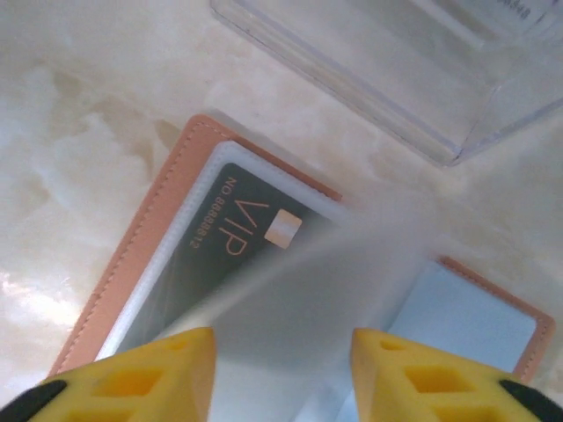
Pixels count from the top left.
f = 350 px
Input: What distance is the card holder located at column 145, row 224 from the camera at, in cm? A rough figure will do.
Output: The camera is 12 cm from the card holder located at column 145, row 224.
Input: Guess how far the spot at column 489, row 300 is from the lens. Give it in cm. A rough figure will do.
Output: The depth is 13 cm.
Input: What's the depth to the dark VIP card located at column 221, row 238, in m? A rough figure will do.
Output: That's 0.11 m.
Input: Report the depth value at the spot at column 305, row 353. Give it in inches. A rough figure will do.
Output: Around 5 in.
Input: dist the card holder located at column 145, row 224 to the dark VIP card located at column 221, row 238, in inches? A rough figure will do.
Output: My estimate is 1 in.
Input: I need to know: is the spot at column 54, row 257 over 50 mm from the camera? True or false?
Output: True
